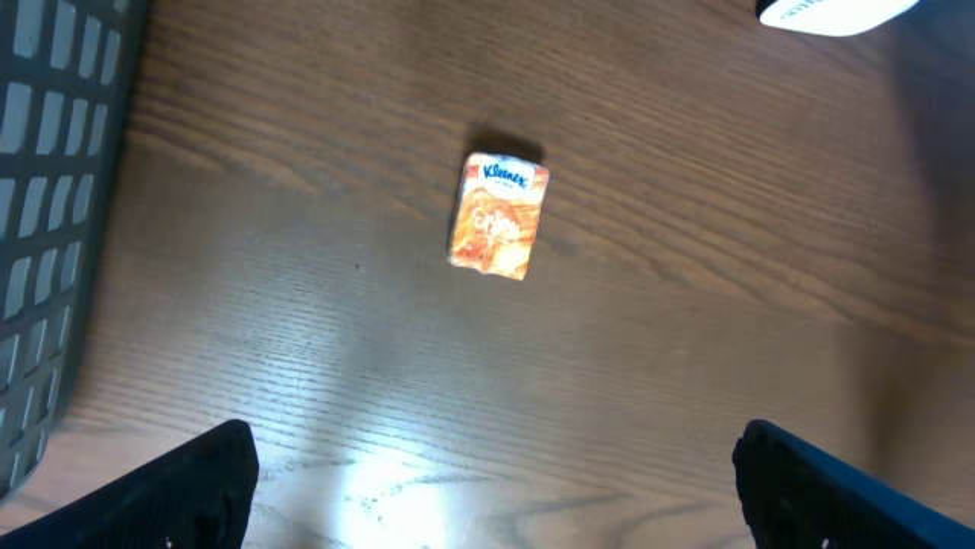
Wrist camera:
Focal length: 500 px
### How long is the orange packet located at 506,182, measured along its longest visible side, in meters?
around 0.075 metres

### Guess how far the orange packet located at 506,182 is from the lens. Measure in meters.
around 0.311 metres

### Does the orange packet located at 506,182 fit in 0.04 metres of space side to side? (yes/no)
no

